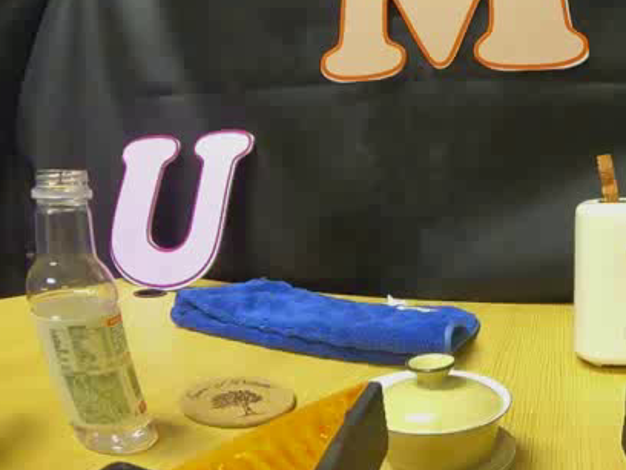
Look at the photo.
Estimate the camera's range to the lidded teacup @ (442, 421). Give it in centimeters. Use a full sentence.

Along the camera's viewing axis, the lidded teacup @ (442, 421) is 23.4 centimeters out.

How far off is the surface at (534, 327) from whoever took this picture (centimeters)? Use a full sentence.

In this image, the depth of the surface at (534, 327) is roughly 56.8 centimeters.

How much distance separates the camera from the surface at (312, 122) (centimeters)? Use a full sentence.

Along the camera's viewing axis, the surface at (312, 122) is 79.6 centimeters out.

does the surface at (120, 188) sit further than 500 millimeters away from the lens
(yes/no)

Yes

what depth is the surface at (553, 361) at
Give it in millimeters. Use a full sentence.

The surface at (553, 361) has a depth from the camera of 447 millimeters.

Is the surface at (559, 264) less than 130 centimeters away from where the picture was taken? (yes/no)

Yes

